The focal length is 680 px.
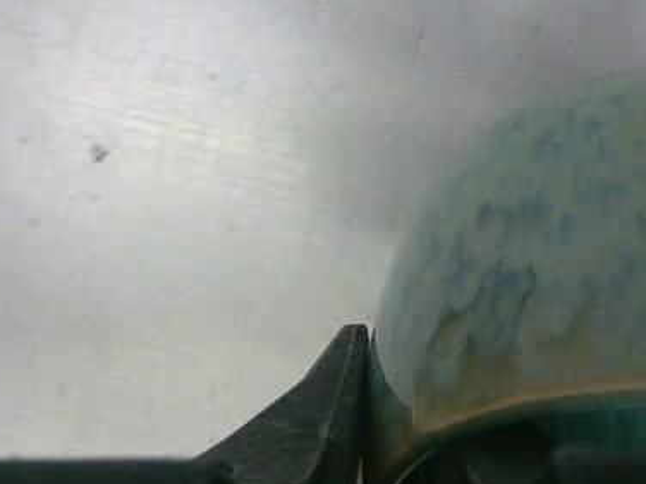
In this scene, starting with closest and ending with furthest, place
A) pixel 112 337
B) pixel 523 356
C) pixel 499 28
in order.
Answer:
1. pixel 523 356
2. pixel 499 28
3. pixel 112 337

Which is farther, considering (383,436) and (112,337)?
(112,337)

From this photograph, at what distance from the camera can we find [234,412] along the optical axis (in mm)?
235

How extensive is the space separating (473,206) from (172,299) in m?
0.135

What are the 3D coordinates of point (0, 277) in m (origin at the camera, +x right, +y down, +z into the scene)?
(-0.098, 0.011, 0.220)

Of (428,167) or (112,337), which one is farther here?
(112,337)

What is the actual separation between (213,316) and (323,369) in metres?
0.111

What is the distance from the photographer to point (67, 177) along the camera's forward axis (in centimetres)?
20.4

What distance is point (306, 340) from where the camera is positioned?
0.220 meters

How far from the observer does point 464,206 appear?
10.8cm

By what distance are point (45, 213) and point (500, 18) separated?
14.1cm

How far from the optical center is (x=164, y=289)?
21.7 centimetres

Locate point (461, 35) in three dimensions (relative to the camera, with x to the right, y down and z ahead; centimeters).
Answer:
(3.7, -5.5, 17.7)

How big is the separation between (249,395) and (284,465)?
0.162m

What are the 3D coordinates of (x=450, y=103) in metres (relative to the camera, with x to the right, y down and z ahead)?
(0.035, -0.038, 0.185)

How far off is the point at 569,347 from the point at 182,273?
0.154 m

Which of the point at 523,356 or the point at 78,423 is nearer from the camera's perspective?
the point at 523,356

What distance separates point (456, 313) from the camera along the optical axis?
94mm

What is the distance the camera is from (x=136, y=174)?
202mm

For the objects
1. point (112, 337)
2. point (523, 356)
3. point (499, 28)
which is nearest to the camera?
point (523, 356)

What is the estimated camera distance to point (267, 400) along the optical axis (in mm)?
232

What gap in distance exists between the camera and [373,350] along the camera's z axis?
0.116 m

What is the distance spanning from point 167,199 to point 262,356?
0.194 feet
